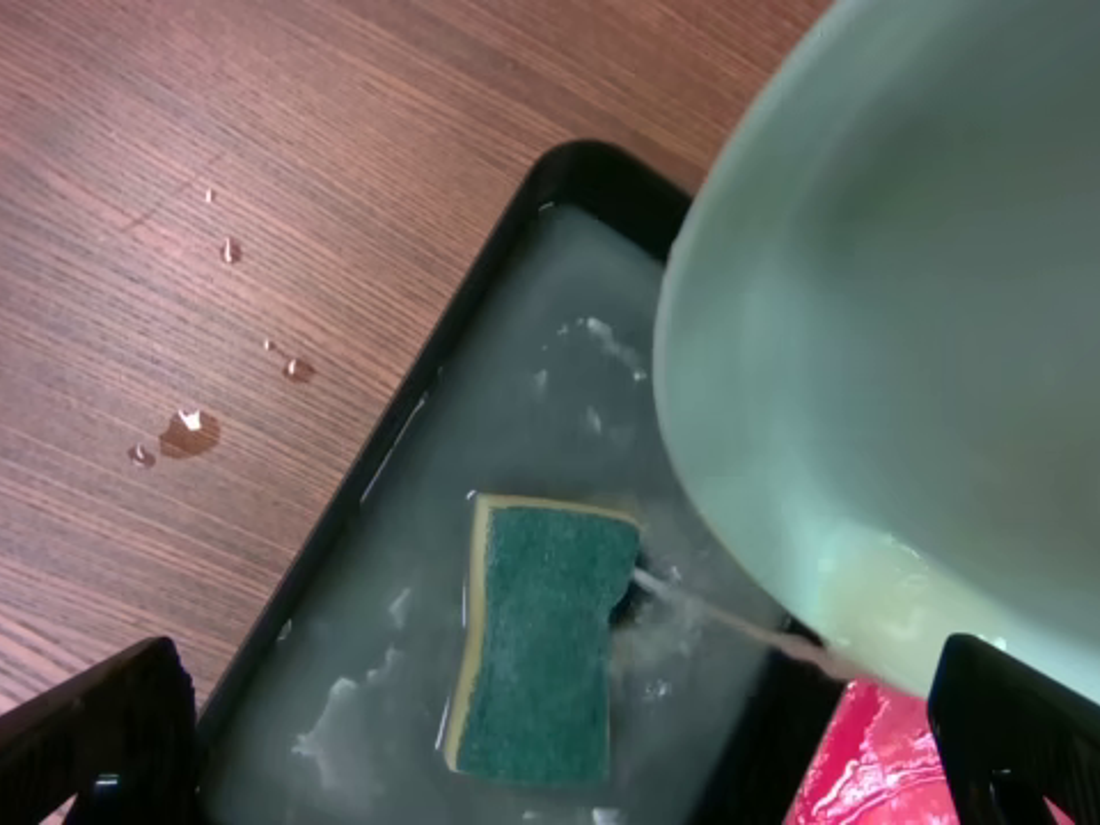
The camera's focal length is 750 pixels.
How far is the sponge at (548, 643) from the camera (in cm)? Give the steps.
Physical span ≈ 4.8 cm
Opposite edges: (467, 633), (608, 652)
Span in the image = √((608 - 467)² + (652 - 633)²) = 142 px
Depth = focal length · physical span / span in the image = 750 · 4.8 / 142 = 25.4 cm
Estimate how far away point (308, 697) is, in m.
0.255
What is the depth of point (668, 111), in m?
0.305
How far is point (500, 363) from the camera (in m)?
0.278
